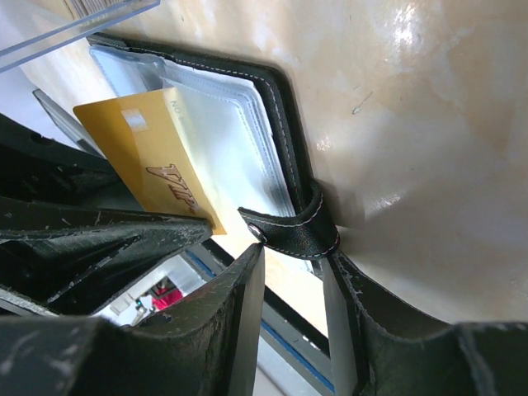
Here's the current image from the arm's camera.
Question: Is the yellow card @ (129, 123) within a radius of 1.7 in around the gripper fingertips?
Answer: No.

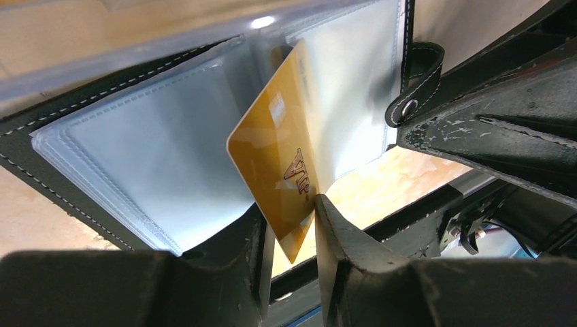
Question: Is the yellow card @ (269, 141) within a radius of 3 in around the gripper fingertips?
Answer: Yes.

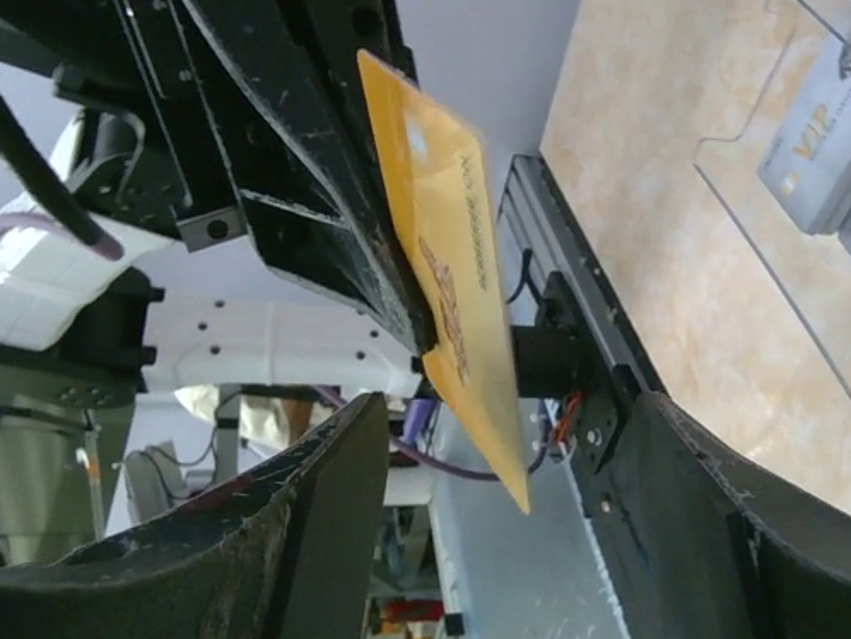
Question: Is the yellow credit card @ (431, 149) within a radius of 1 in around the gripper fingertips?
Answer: No.

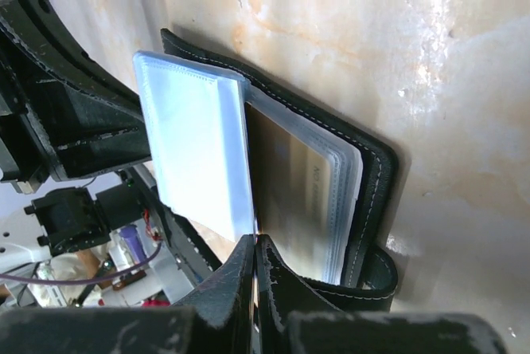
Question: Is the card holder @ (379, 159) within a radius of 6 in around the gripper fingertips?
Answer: Yes.

